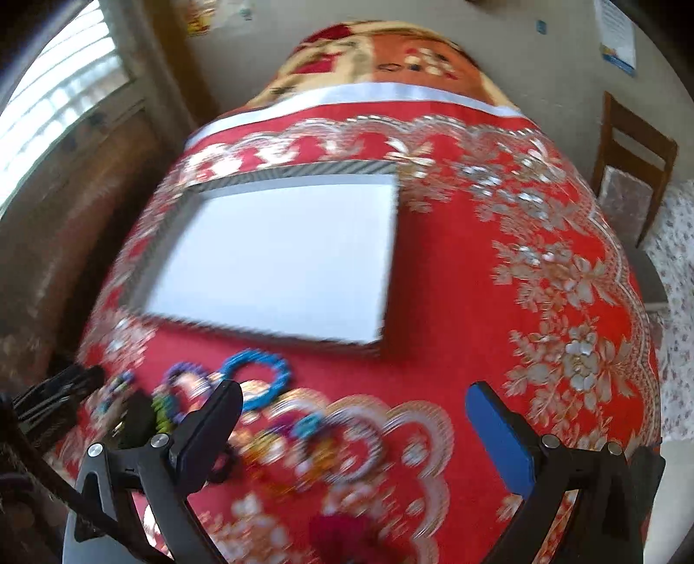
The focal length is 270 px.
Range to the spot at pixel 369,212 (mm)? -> 288
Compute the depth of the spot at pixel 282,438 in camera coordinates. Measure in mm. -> 190
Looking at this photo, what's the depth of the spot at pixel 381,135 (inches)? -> 14.0
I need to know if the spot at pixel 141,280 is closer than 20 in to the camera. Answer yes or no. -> yes
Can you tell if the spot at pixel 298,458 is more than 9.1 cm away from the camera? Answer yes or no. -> yes
